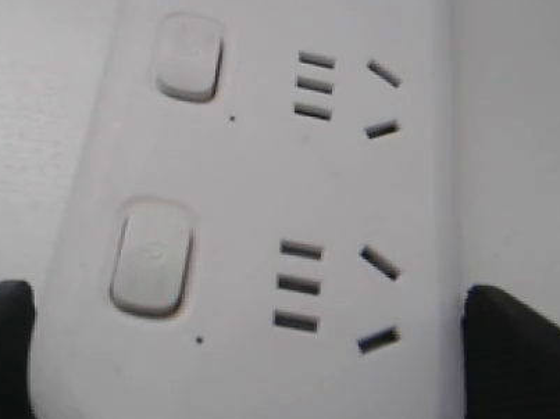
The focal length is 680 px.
[request] Which of the strip at <259, 411> or the surface at <416, 54> is the shorter distance from the camera? Answer in a sentence.
[reply] When the strip at <259, 411> and the surface at <416, 54> are compared by distance to the camera, the closer is the strip at <259, 411>.
[request] distance from camera to the surface at <78, 221>? Tell me briefly.
[reply] The surface at <78, 221> is at a depth of 10.0 cm.
[request] depth of the surface at <45, 250> relative to the surface at <293, 201>, how much more
Answer in a sentence.
[reply] The difference in camera distance, the surface at <45, 250> minus the surface at <293, 201>, is 2.0 cm.
[request] Camera-to-surface at <295, 278> range? Tell me briefly.
[reply] The depth of the surface at <295, 278> is 10.3 cm.
[request] For this image, determine the depth of the surface at <439, 161>. Answer in a sentence.
[reply] The surface at <439, 161> has a depth from the camera of 11.9 cm.
[request] Depth of the surface at <253, 139> from the viewer? Answer in a sentence.
[reply] The picture puts the surface at <253, 139> at a depth of 11.0 cm.
[request] What's the as-the-crow-flies distance from the surface at <253, 139> to the strip at <259, 411>? Answer in a sentence.
[reply] Going straight from the surface at <253, 139> to the strip at <259, 411> covers 4.2 cm.
